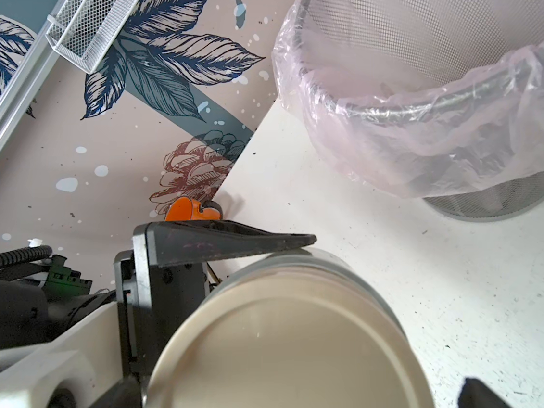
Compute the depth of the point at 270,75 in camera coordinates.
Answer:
The point at 270,75 sits about 76.3 centimetres away.
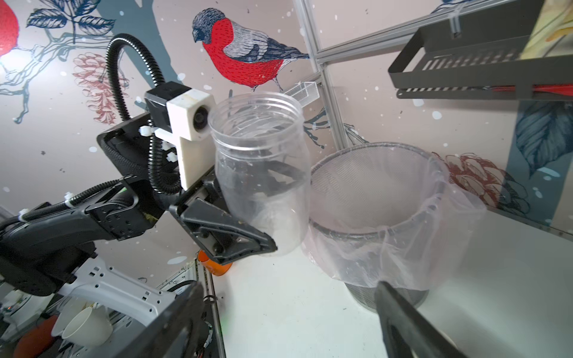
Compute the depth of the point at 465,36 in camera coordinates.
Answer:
The point at 465,36 sits about 36.8 centimetres away.
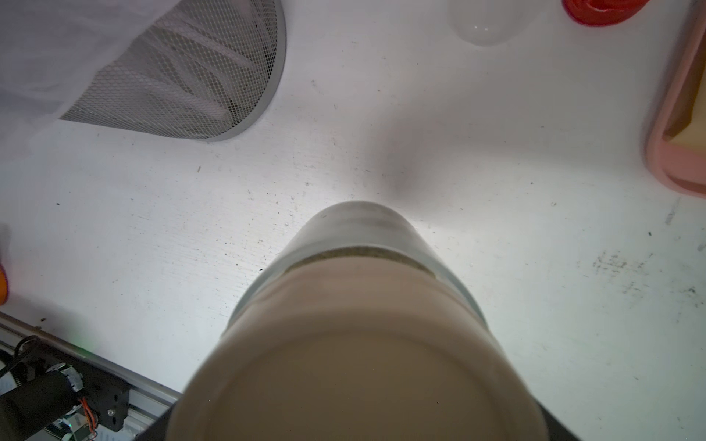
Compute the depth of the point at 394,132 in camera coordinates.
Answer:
The point at 394,132 sits about 24.2 centimetres away.
